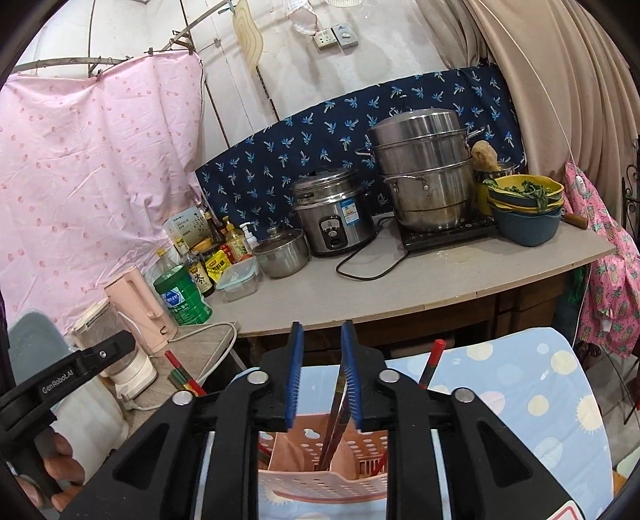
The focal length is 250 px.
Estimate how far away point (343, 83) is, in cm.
83.9
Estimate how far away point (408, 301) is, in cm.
49.1
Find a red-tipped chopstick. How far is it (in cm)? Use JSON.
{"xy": [172, 358], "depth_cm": 21.0}
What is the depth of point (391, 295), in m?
0.53
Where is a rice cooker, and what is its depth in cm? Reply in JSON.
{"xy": [330, 205], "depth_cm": 72.6}
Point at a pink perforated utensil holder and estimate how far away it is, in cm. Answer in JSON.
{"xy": [290, 475], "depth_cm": 15.6}
